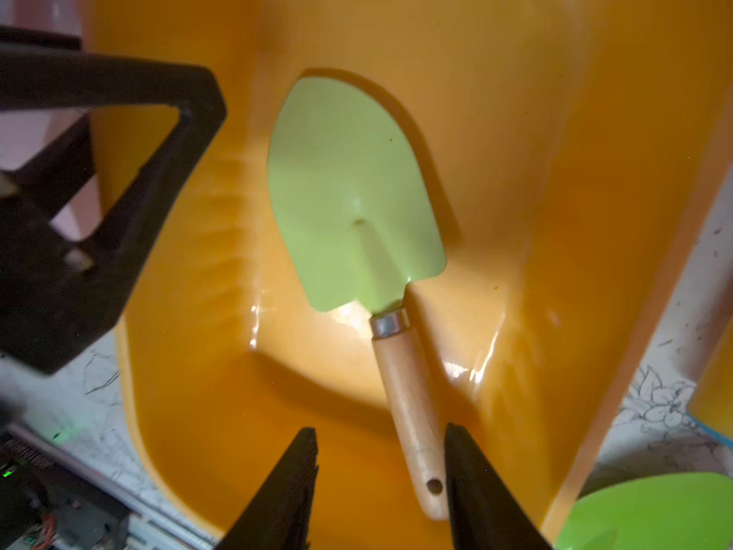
The shovel at (x=359, y=199) sits 138 millimeters from the camera.
The spot at (x=538, y=256) sits 128 millimeters from the camera.
The spot at (x=650, y=481) sits 135 millimeters from the camera.
